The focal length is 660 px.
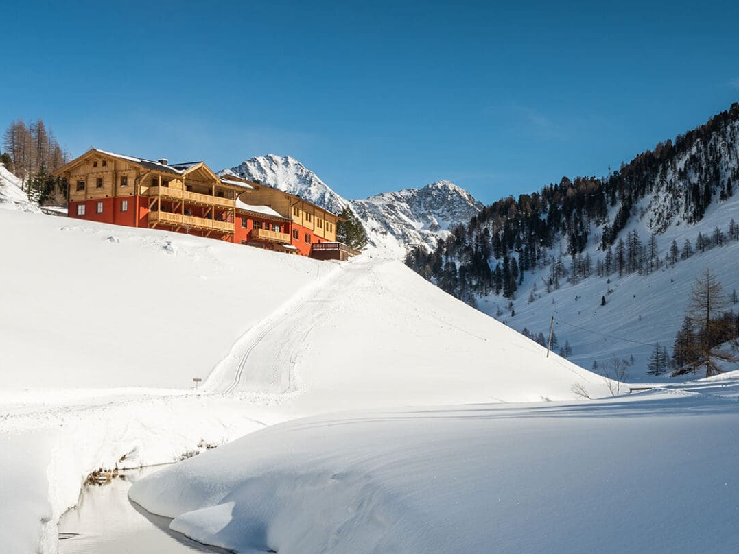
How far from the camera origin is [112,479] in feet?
72.7

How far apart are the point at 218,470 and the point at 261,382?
15689 mm

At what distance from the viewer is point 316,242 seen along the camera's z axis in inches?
3157

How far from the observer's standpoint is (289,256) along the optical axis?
5918cm

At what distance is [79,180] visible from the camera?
66.2 meters

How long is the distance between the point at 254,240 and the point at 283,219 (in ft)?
13.0

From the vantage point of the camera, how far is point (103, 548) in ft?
49.1

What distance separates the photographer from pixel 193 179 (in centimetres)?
6670

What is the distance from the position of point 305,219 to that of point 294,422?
53947 millimetres

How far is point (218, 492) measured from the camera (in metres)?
17.6

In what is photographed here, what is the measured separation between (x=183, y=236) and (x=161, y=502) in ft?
131

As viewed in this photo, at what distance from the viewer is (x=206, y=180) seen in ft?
221

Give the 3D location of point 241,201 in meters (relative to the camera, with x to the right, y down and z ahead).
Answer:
(-14.04, -8.54, 75.14)

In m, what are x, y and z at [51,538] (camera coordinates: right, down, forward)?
(-6.27, 5.19, 13.98)

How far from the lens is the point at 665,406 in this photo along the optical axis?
1945 cm

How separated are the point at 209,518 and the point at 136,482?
5967 mm

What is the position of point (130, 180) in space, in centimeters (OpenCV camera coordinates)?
(-2200, -906, 6371)
